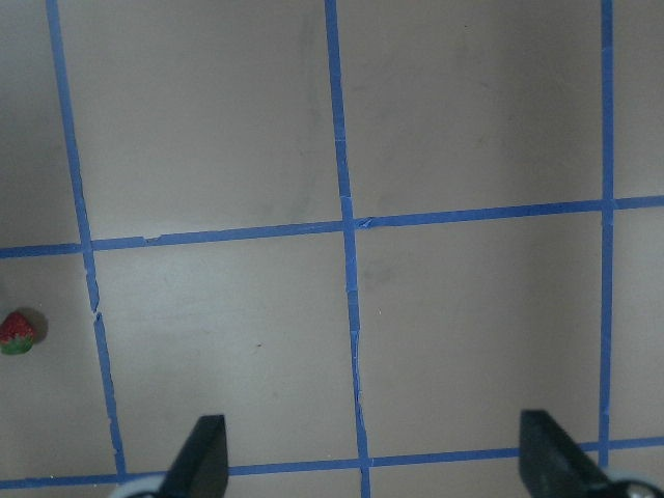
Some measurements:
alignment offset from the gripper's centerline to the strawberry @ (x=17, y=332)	Left: 12 in, then down: 2 in
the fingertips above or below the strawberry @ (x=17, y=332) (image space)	Below
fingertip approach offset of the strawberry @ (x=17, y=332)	11 in
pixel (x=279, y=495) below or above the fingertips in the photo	Below
